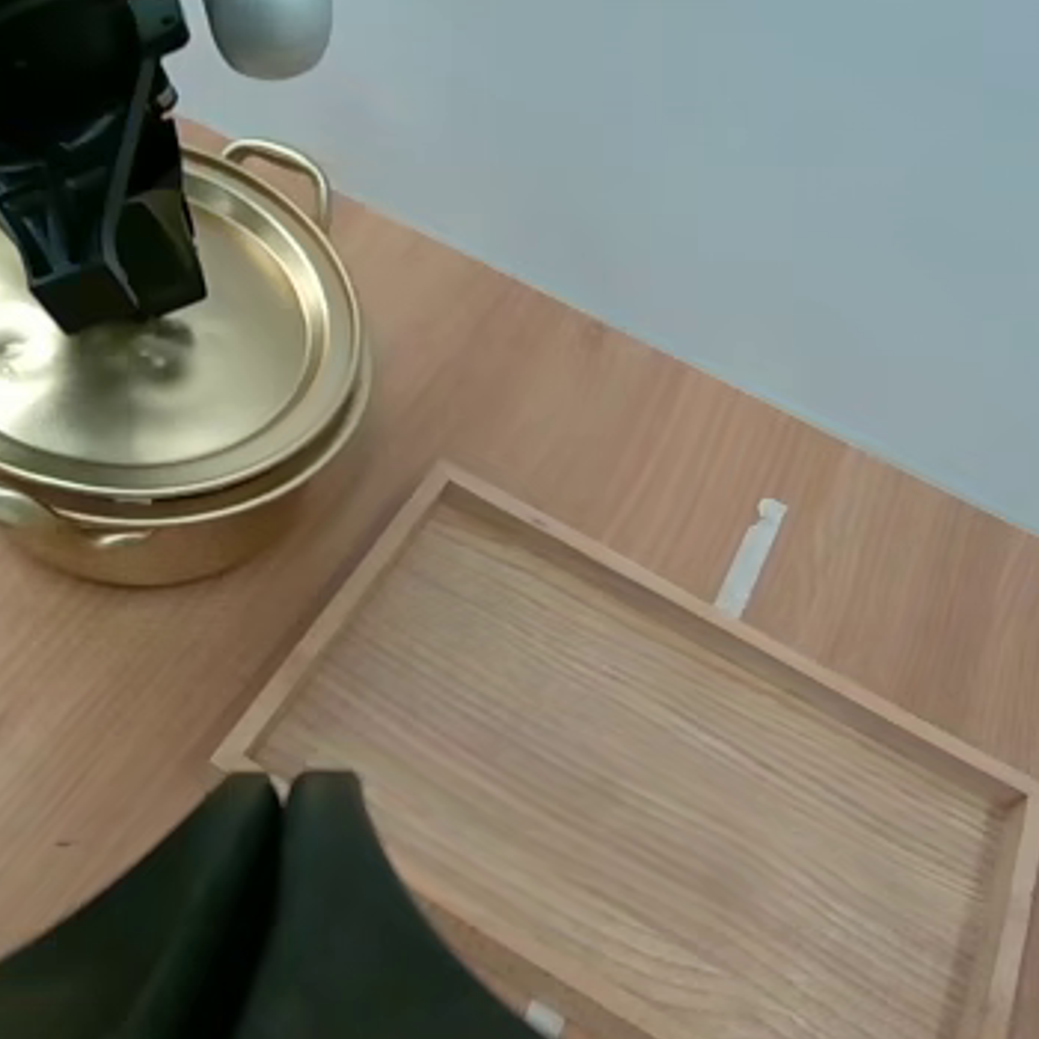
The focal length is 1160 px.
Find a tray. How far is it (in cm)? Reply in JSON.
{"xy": [390, 633], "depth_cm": 43.1}
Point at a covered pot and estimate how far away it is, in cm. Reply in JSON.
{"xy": [123, 515], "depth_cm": 36.8}
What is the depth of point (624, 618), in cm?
45.3
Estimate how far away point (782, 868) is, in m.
0.40
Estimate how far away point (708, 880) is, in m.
0.39
